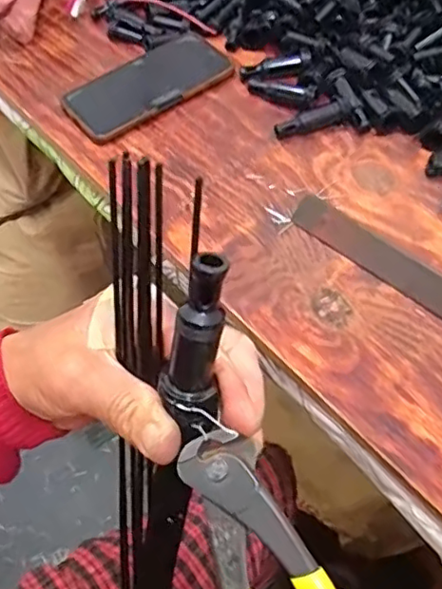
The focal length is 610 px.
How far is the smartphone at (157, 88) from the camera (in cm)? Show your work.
Edges: (77, 125), (219, 50)
Real size across the line of sight ~ 15.6 cm
Apparent size = sqrt((219 - 77)**2 + (125 - 50)**2) = 161 px
Depth = focal length * real size / apparent size = 610 * 15.6 / 161 = 59.1 cm
